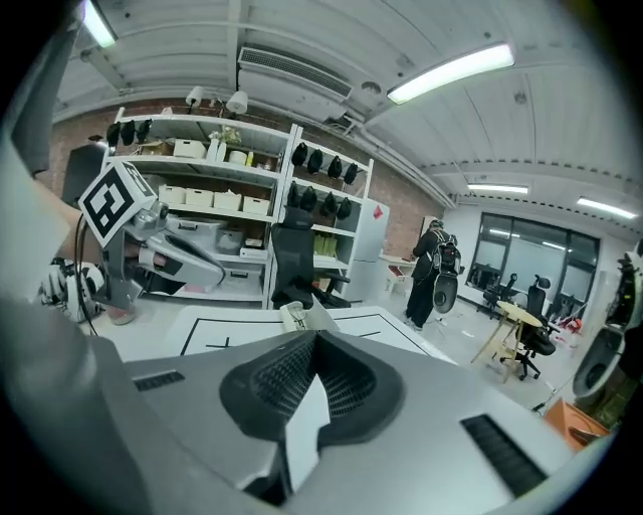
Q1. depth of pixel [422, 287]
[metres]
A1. approx. 1.673 metres

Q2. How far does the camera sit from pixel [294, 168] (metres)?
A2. approx. 1.940 metres

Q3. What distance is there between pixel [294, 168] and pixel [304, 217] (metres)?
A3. approx. 1.168 metres

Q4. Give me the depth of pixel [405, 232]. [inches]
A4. approx. 124.9 inches

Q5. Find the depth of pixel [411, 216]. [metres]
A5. approx. 3.158 metres

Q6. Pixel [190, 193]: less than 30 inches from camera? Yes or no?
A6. no

